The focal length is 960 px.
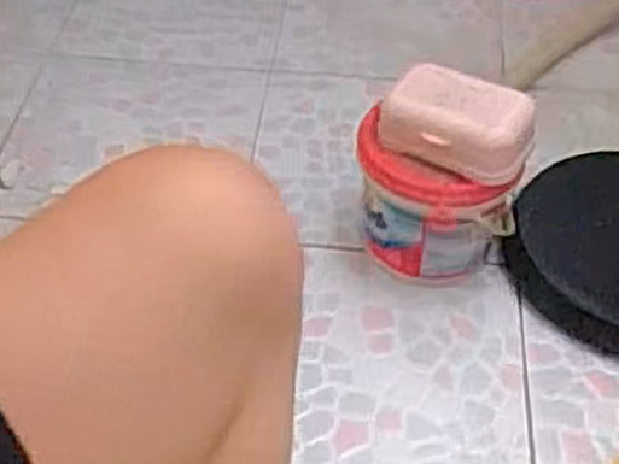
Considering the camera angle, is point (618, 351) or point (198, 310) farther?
point (618, 351)

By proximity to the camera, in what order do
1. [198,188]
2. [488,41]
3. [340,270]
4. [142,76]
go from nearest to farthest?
[198,188] < [340,270] < [142,76] < [488,41]

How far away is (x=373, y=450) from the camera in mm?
864

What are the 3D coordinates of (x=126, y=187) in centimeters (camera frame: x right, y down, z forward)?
(-7.7, -1.9, 39.9)

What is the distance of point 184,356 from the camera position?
15.76 inches

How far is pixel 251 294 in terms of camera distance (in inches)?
15.78

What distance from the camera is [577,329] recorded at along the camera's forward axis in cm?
95.5

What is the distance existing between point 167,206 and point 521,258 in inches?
25.27

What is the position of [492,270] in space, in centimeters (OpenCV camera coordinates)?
(17.9, 3.7, 97.2)

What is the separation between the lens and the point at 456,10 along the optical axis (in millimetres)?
1283

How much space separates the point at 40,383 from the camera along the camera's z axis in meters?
0.401

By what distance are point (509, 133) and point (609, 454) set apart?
0.290 m

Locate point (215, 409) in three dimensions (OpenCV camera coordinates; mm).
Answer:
(-41, 75, 413)

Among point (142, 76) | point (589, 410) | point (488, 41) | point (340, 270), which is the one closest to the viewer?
point (589, 410)

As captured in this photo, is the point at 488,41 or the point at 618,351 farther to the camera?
the point at 488,41

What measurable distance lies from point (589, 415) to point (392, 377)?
175mm

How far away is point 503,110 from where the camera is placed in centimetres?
85.5

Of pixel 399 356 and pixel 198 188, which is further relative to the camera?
pixel 399 356

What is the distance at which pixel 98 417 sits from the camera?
41.0 centimetres

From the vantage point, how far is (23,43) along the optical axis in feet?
3.987

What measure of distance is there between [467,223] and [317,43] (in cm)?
42.0

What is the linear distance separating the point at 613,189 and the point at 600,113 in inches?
8.69
